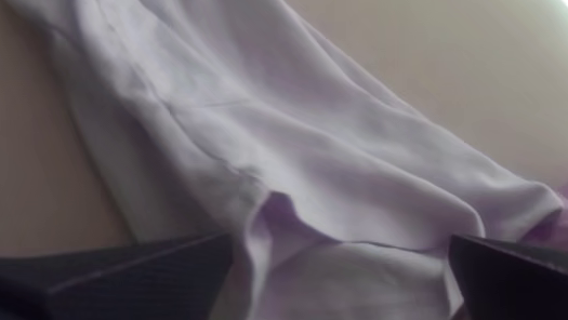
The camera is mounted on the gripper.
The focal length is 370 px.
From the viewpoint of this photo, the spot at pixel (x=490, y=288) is 7.6 centimeters away.
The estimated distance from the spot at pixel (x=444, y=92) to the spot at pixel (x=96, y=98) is 24.5 centimeters.
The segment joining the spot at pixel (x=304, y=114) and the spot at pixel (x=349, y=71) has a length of 4.7 centimeters.
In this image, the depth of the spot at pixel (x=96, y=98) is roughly 22.7 centimeters.
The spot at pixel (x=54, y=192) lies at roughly 22.8 centimeters from the camera.
